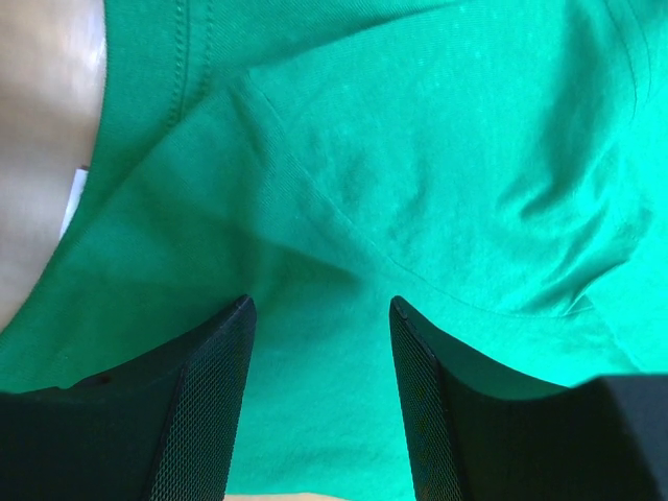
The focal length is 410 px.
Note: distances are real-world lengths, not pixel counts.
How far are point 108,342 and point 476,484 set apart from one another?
121 mm

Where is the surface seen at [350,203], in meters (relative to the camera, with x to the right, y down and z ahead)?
(0.005, -0.019, 0.147)

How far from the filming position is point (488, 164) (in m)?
0.179

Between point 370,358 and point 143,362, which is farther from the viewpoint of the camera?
point 370,358

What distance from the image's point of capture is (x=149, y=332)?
0.141 m

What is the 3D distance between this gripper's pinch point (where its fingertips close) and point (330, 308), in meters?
0.007

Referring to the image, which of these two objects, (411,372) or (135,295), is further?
(135,295)

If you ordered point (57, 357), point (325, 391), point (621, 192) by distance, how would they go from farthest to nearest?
point (621, 192) > point (325, 391) > point (57, 357)

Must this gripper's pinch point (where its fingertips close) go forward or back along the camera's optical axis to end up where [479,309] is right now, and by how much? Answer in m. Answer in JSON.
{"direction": "forward", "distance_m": 0.046}

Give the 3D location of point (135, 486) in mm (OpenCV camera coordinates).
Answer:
(-34, 39, 68)

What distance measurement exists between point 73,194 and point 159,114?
35 mm

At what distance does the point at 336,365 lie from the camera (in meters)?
0.165

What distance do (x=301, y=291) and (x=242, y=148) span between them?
0.055 meters

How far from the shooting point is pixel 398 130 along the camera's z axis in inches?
5.73

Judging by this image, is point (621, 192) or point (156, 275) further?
point (621, 192)

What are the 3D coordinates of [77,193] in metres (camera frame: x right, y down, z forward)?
(-0.077, -0.018, 0.120)

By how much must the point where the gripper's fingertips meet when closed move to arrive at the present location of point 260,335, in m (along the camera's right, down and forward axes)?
(-0.022, 0.011, 0.003)

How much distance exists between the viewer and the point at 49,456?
50 mm

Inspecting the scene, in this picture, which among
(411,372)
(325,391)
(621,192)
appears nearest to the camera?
(411,372)

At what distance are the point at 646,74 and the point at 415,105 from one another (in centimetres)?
12.8

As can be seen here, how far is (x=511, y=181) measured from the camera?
0.607 feet

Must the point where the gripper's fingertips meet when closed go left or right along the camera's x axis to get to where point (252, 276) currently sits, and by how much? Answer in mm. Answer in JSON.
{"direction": "left", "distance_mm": 24}

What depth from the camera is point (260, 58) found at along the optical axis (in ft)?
0.414

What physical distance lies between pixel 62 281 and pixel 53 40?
0.068 meters

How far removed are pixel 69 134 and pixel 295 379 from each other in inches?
4.44

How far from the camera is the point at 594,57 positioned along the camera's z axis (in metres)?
0.182

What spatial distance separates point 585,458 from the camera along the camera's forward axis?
3.9cm
